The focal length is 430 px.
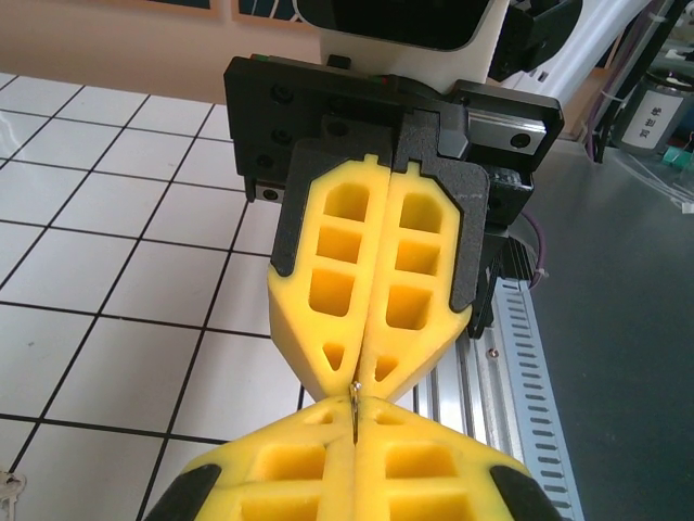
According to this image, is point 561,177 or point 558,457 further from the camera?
point 561,177

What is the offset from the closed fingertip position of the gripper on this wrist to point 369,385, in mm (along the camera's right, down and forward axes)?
(4, -6, 5)

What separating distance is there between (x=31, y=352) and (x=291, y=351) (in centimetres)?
36.9

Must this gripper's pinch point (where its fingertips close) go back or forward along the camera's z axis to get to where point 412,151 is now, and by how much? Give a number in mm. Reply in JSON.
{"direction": "forward", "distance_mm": 22}

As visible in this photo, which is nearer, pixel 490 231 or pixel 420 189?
pixel 420 189

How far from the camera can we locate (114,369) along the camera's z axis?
36.6cm

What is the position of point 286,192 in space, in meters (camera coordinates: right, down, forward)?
(-0.015, -0.018, 0.110)

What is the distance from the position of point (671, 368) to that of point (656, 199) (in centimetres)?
30.2

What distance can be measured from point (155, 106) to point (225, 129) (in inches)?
4.63

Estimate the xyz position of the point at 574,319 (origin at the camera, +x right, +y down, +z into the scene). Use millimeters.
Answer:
(246, 61, 457)

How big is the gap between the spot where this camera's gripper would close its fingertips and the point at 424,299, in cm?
3.4

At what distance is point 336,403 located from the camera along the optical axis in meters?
0.09

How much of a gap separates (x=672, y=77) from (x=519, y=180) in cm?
68.4

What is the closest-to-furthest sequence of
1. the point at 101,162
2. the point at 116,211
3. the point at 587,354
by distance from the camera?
the point at 587,354
the point at 116,211
the point at 101,162

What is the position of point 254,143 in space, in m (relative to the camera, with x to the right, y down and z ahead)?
(-0.030, -0.039, 0.140)

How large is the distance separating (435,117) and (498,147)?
30 mm

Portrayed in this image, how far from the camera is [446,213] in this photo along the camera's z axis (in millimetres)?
112

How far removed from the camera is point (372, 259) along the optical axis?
0.347 ft

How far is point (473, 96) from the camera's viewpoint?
13.2cm

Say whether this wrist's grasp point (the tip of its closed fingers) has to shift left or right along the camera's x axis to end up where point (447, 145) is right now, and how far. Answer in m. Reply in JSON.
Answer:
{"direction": "right", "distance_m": 0.027}

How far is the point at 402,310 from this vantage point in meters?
0.11

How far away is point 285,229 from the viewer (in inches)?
4.20

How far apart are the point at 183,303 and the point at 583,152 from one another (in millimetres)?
636

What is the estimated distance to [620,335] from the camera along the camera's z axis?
45.0cm

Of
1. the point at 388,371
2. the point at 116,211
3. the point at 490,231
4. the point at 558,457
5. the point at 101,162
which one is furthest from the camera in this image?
the point at 101,162

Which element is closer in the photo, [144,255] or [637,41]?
[144,255]

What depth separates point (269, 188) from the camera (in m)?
0.16
